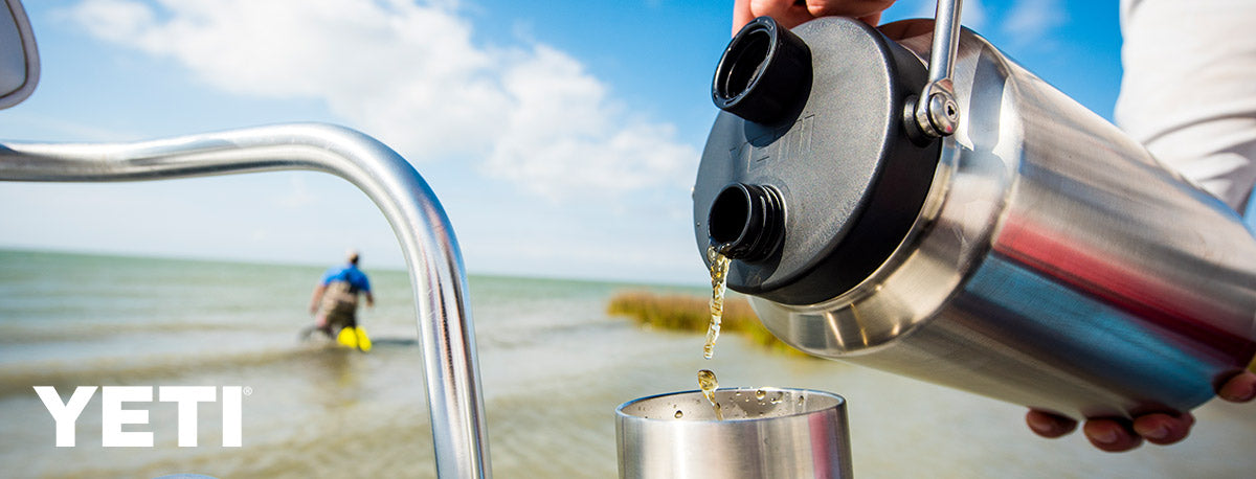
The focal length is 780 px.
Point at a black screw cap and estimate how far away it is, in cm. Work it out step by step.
Position in the image: (762, 73)
Opposite edges: (735, 114), (789, 31)
Span in the image = sqrt((789 - 735)^2 + (114 - 31)^2) = 99 px
Real span: about 4.8 cm
Depth = focal length * real span / span in the image = 780 * 4.8 / 99 = 37.8 cm
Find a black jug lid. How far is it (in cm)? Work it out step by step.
Position in the image: (811, 158)
Opposite edges: (781, 301), (839, 18)
Span in the image = sqrt((839 - 781)^2 + (301 - 18)^2) = 289 px
Real span: about 13.6 cm
Depth = focal length * real span / span in the image = 780 * 13.6 / 289 = 36.7 cm
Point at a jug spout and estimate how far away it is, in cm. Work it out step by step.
Position in the image: (746, 221)
Opposite edges: (721, 253), (772, 188)
Span in the image = sqrt((772 - 721)^2 + (253 - 188)^2) = 83 px
Real span: about 3.9 cm
Depth = focal length * real span / span in the image = 780 * 3.9 / 83 = 36.7 cm
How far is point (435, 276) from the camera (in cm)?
26.6
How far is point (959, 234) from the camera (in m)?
0.368
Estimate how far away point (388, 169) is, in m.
0.273
